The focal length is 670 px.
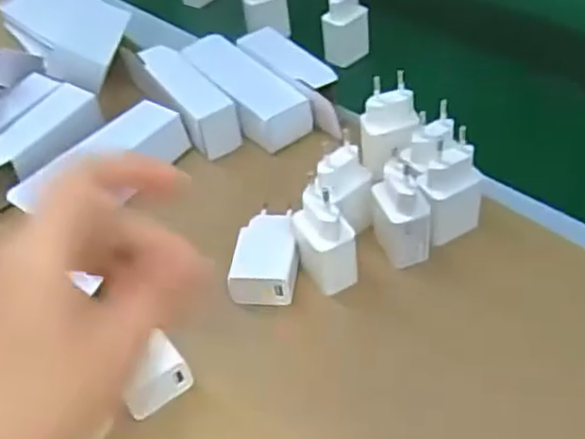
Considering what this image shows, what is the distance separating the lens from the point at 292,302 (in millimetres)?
428

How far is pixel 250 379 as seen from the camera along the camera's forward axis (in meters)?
0.397

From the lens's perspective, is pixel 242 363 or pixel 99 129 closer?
pixel 242 363

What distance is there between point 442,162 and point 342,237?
0.079 meters

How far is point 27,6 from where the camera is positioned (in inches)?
27.91

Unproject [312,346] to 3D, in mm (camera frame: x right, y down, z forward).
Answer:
(13, 78, 410)

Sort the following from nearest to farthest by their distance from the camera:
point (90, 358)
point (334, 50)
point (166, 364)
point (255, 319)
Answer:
1. point (90, 358)
2. point (166, 364)
3. point (255, 319)
4. point (334, 50)

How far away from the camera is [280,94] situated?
54.1cm

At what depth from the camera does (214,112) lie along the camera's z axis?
520 millimetres

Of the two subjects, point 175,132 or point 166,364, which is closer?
point 166,364

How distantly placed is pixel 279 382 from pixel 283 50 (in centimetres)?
30.3

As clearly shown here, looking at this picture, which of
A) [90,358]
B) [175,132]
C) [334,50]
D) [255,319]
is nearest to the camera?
[90,358]

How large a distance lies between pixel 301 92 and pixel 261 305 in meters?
0.190

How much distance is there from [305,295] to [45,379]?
238 millimetres

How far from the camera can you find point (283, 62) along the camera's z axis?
565mm

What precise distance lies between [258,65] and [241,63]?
0.015 metres

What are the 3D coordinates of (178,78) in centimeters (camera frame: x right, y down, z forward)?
(-9.0, -11.2, 54.6)

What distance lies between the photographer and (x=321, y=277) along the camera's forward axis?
430mm

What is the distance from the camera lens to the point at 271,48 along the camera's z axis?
1.912ft

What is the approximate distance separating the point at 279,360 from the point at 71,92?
0.944 ft

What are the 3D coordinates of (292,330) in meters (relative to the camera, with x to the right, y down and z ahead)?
(0.000, 0.069, 0.416)

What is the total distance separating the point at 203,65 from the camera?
0.566 meters

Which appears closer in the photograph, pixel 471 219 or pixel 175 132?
pixel 471 219
